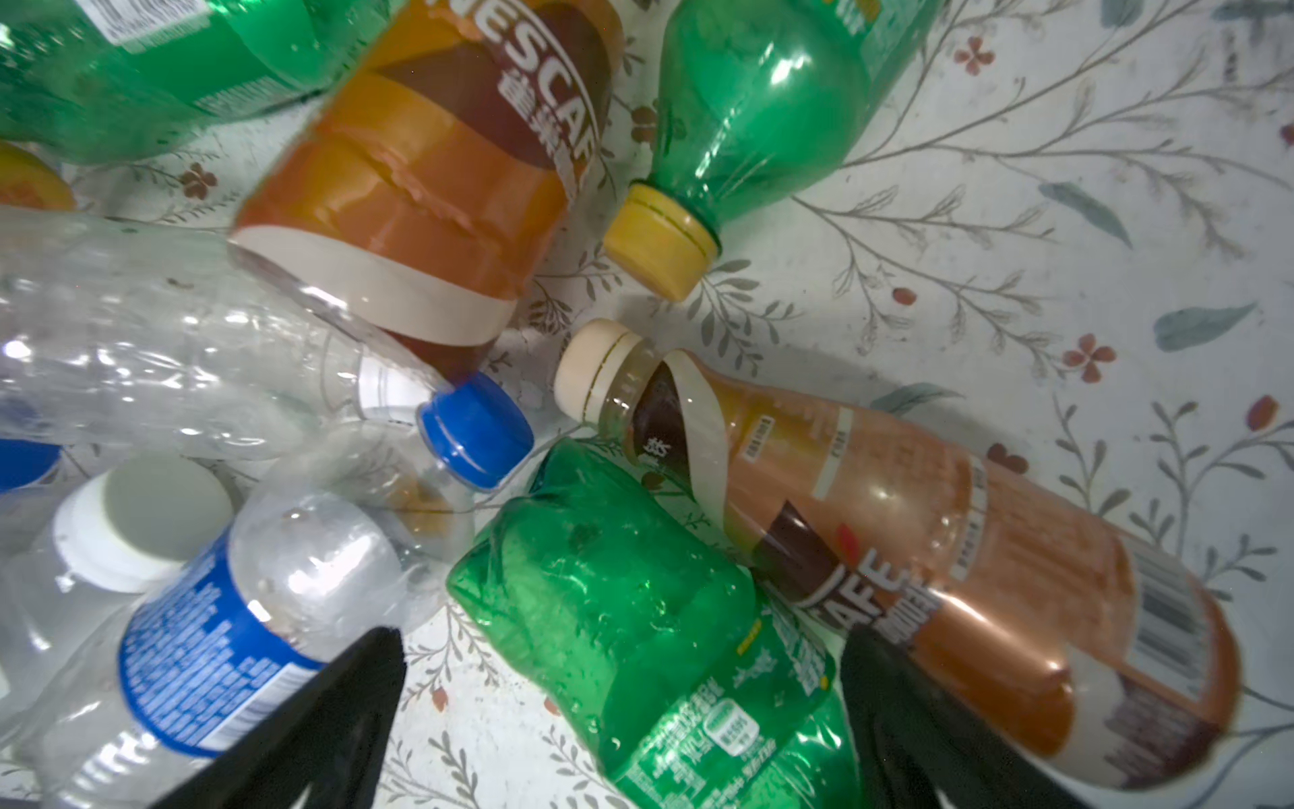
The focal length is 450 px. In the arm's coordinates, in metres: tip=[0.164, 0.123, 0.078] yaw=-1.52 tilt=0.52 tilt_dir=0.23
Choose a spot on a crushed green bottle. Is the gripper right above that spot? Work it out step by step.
Crushed green bottle: at (629, 596)
Going straight down, the gripper lands at: (630, 599)
Gap right in the image ≈ -0.001 m
Gap up in the image ≈ 0.001 m
Image right, in the arm's axes = (cos(yaw), sin(yaw)) = (cos(-1.52), sin(-1.52)) = (0.051, -0.999)
Image up, in the arm's axes = (-sin(yaw), cos(yaw)) = (0.999, 0.051)
Move = gap right × image right + gap up × image up = -0.001 × (0.051, -0.999) + 0.001 × (0.999, 0.051) = (0.001, 0.001) m
Goal = tip + move = (0.164, 0.123) + (0.001, 0.001) = (0.165, 0.124) m
Distance to move = √(0.001² + 0.001²) = 0.001 m
Lined up (within 0.02 m)? 0.001 < 0.02, so yes
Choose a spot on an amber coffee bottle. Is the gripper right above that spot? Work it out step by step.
Amber coffee bottle: at (944, 559)
Going straight down, the gripper lands at: (630, 599)
Gap right in the image ≈ 0.070 m
Gap up in the image ≈ 0.016 m
Image right, in the arm's axes = (cos(yaw), sin(yaw)) = (cos(-1.52), sin(-1.52)) = (0.051, -0.999)
Image up, in the arm's axes = (-sin(yaw), cos(yaw)) = (0.999, 0.051)
Move = gap right × image right + gap up × image up = 0.070 × (0.051, -0.999) + 0.016 × (0.999, 0.051) = (0.020, -0.069) m
Goal = tip + move = (0.164, 0.123) + (0.020, -0.069) = (0.184, 0.054) m
Distance to move = √(0.020² + (-0.069)²) = 0.072 m
Lined up (within 0.02 m)? 0.072 ≥ 0.02, so no
